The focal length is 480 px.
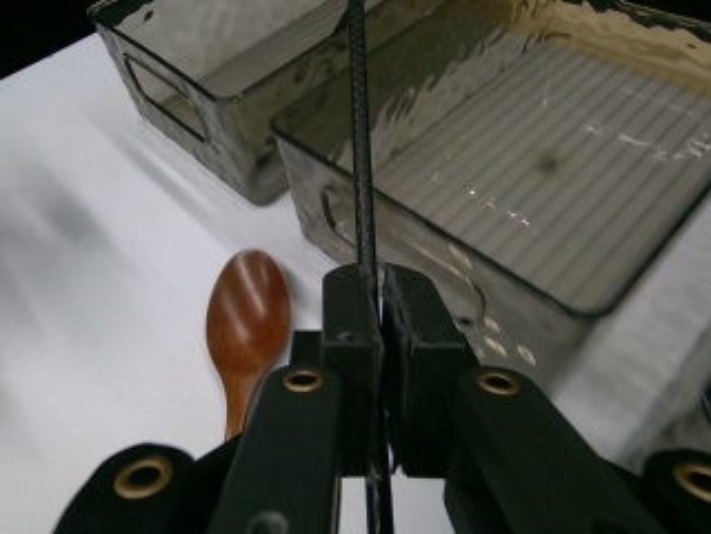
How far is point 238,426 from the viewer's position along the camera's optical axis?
0.20 metres

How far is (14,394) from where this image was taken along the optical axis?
228 mm

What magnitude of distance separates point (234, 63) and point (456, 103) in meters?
0.18

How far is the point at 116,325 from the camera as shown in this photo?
24.6cm

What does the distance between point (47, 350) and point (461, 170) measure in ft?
0.82

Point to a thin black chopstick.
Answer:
(361, 167)

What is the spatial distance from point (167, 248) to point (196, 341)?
2.69 inches

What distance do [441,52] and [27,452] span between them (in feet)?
0.97

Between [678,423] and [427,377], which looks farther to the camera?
[678,423]

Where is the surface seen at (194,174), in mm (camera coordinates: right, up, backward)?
(-106, 60, -310)

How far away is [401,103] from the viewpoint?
27.6 cm

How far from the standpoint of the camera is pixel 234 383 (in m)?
0.21

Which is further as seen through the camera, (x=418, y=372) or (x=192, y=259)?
(x=192, y=259)

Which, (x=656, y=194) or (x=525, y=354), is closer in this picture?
(x=525, y=354)

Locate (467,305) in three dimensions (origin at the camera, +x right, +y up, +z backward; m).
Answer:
(0.042, -0.015, -0.184)

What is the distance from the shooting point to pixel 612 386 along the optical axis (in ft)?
0.68

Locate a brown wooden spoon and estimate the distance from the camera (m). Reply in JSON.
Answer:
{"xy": [247, 312], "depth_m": 0.224}

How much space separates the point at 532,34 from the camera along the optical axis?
13.62 inches

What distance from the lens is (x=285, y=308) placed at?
229 millimetres
